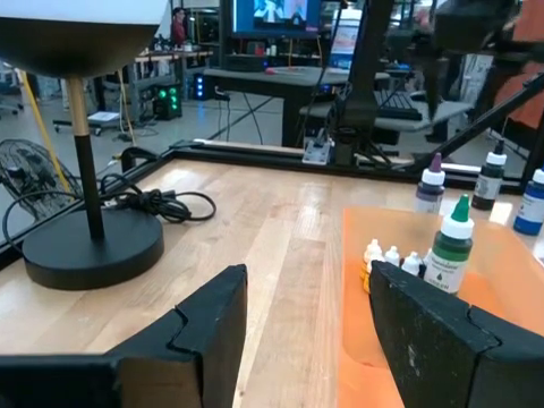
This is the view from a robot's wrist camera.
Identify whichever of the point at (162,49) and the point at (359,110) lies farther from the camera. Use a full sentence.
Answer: Seen from the camera, of the point at (162,49) and the point at (359,110) the further one is the point at (162,49).
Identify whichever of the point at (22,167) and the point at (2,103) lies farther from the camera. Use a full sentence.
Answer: Seen from the camera, of the point at (22,167) and the point at (2,103) the further one is the point at (2,103).
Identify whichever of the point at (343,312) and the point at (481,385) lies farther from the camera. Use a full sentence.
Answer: Seen from the camera, of the point at (343,312) and the point at (481,385) the further one is the point at (343,312).
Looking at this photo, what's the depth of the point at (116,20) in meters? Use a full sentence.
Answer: The camera sees the point at (116,20) at a depth of 0.298 m.
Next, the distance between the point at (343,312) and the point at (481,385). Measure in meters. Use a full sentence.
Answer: As the crow flies, the point at (343,312) to the point at (481,385) is 0.314 m.
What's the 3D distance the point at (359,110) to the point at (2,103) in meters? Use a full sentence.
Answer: The straight-line distance between the point at (359,110) and the point at (2,103) is 5.553 m.
